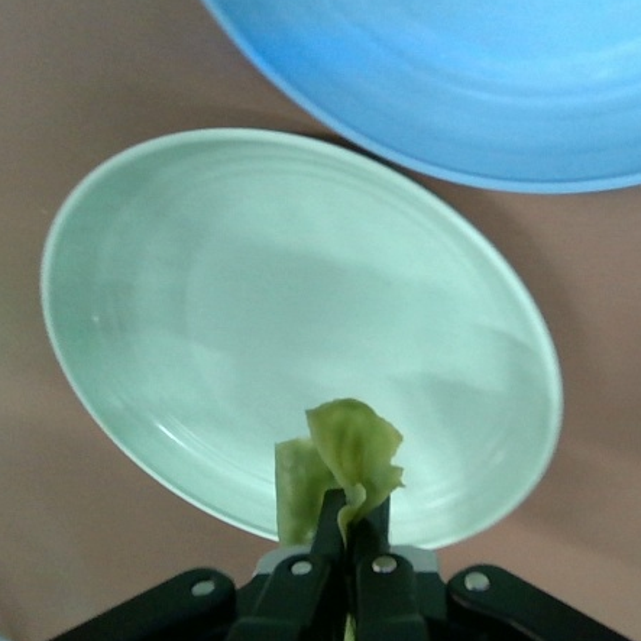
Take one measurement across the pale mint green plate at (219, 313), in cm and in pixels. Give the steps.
Actual size ~ 18.6 cm
Edges: (57, 216), (545, 469)
Size in the image = sqrt((545 - 57)**2 + (469 - 216)**2) = 550 px
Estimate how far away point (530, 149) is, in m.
0.15
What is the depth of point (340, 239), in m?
0.19
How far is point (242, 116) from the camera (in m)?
0.18
